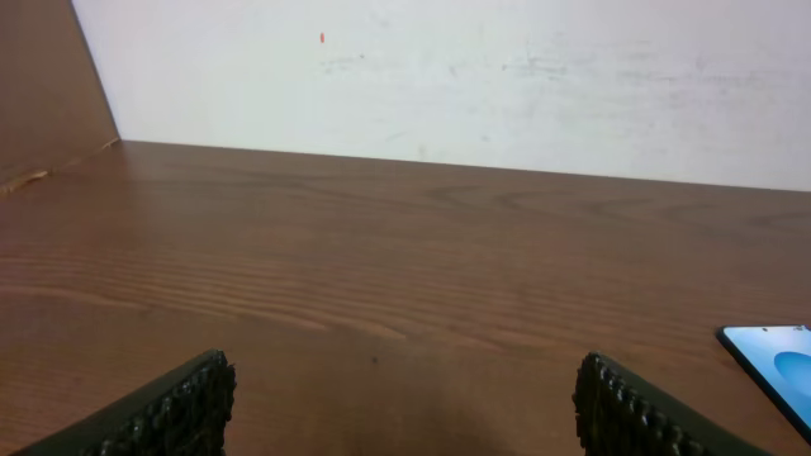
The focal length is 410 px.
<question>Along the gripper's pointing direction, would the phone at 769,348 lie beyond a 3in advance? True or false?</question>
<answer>True</answer>
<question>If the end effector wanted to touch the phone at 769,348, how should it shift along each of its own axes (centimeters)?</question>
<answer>It's 27.5cm right, 14.6cm down and 16.8cm forward in the gripper's frame.</answer>
